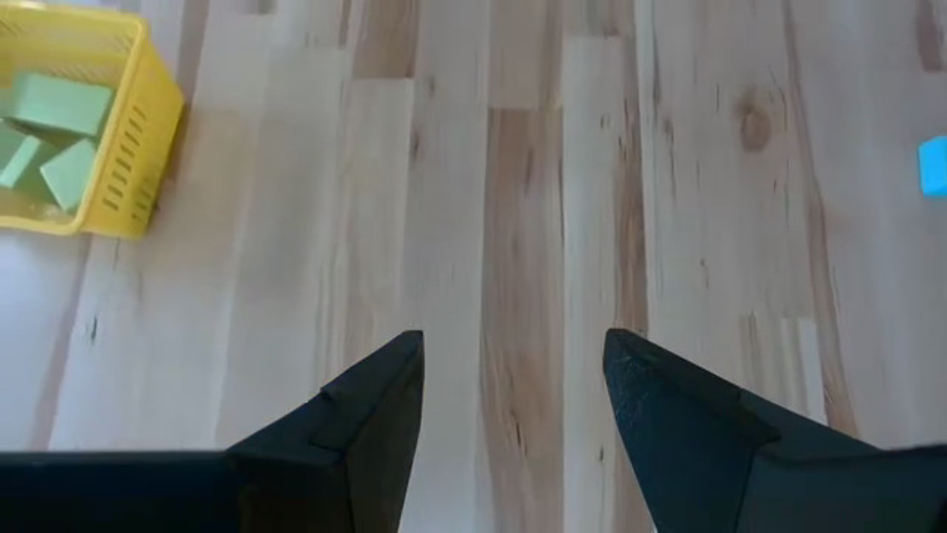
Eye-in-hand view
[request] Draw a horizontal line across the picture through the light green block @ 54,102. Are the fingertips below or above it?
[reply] Below.
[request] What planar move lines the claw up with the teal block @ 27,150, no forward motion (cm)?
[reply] Left 25 cm / up 3 cm.
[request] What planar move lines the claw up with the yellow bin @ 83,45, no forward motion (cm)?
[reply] Left 22 cm / up 8 cm.
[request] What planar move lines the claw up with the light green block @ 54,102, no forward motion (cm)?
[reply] Left 25 cm / up 5 cm.
